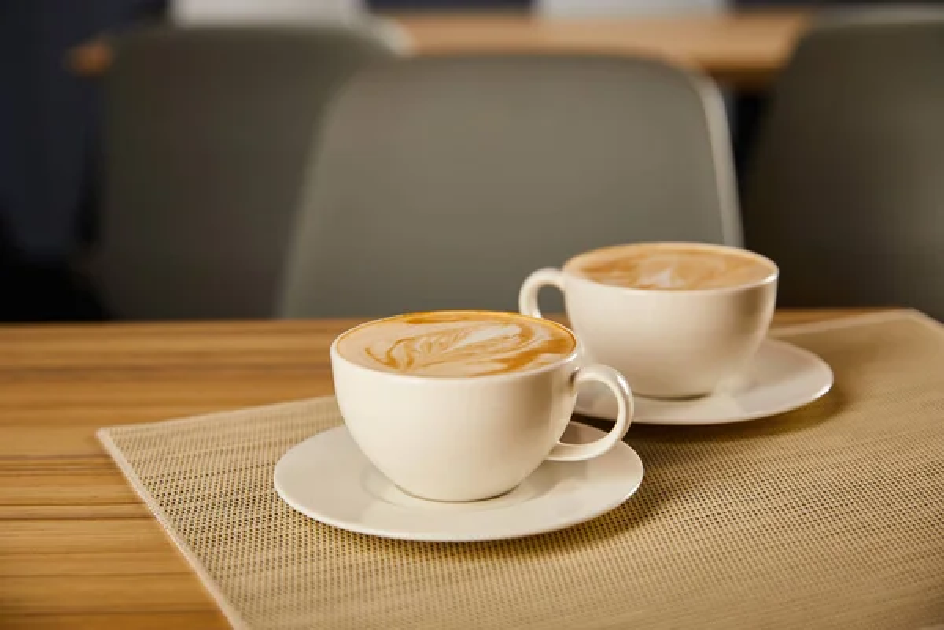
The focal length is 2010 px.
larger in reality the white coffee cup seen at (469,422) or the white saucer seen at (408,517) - the white saucer
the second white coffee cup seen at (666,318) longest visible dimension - 13.0 centimeters
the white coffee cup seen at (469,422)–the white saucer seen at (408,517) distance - 5.1 centimeters
